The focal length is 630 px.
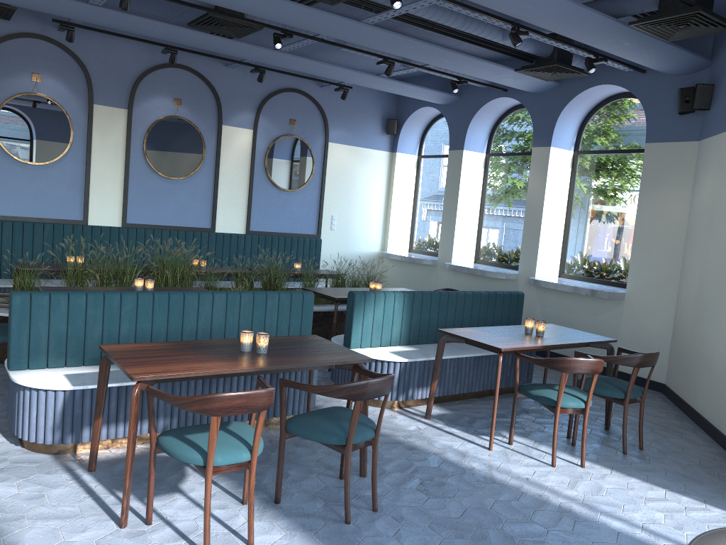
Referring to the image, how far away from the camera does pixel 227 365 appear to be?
3.41 metres

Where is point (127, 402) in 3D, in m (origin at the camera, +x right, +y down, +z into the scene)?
(-1.50, 0.82, 4.00)

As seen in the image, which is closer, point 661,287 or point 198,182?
point 661,287

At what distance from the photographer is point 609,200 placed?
25.9 ft

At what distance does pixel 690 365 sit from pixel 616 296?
4.06ft

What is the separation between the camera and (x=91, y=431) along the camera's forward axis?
12.8 feet

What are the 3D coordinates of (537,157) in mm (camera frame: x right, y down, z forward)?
(2281, -1504, 8205)

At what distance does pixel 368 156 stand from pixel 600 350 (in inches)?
196

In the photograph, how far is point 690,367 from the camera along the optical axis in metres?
6.06

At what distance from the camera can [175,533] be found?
3.09 m

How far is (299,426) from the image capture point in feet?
11.2

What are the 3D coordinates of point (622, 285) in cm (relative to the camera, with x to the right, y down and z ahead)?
(319, 16, 771)

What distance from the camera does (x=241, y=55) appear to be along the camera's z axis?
7622mm

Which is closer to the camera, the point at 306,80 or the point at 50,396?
the point at 50,396

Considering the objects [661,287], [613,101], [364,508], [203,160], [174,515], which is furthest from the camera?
[203,160]

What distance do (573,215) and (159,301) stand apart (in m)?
5.82

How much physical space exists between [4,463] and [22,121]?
5203 mm

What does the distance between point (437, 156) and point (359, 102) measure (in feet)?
5.11

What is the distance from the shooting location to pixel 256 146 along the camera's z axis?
30.4 ft

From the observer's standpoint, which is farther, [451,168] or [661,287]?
[451,168]

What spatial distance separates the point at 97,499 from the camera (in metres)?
3.35

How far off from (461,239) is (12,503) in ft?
24.0

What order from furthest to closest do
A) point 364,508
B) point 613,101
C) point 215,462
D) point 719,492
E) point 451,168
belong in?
1. point 451,168
2. point 613,101
3. point 719,492
4. point 364,508
5. point 215,462
